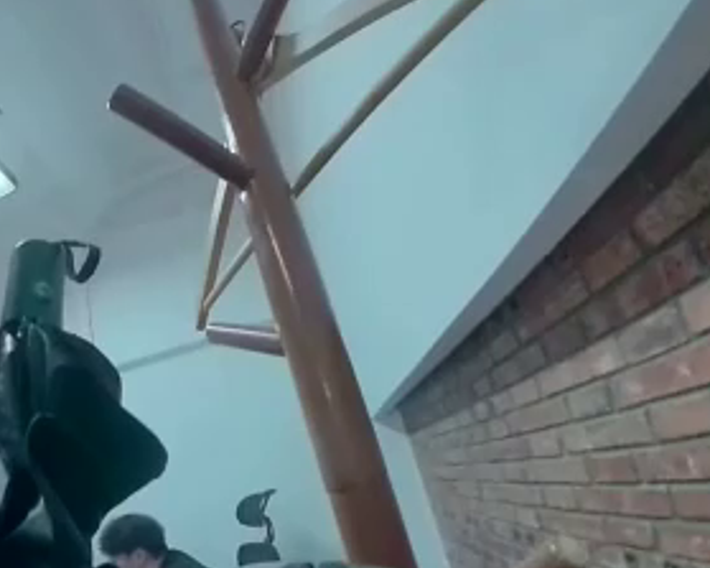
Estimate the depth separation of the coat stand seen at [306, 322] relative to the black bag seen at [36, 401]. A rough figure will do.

3in.

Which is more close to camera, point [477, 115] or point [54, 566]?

Point [54, 566].

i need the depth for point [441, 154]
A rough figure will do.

24in.

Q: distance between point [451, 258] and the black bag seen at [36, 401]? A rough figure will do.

25in.

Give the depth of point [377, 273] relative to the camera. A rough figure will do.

45in.

